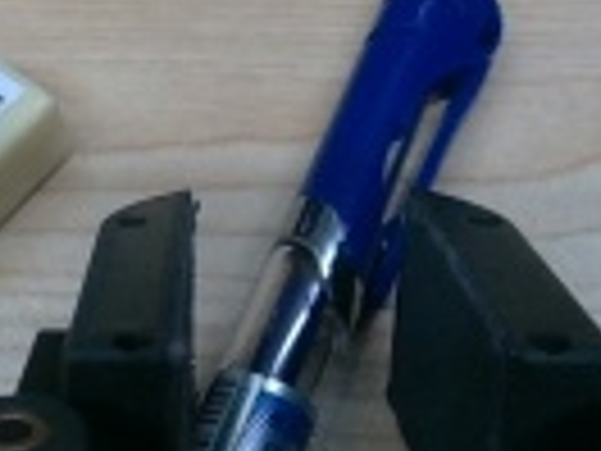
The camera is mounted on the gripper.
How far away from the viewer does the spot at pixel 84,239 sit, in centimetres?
The camera is 12.0 cm from the spot at pixel 84,239.

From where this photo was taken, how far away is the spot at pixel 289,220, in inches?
It's roughly 4.1 in from the lens.

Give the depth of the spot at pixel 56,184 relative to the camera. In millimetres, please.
Roughly 125 mm from the viewpoint.

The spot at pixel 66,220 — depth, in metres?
It's 0.122 m away.

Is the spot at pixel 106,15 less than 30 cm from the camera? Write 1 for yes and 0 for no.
1

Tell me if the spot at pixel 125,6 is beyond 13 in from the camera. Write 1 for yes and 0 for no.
0

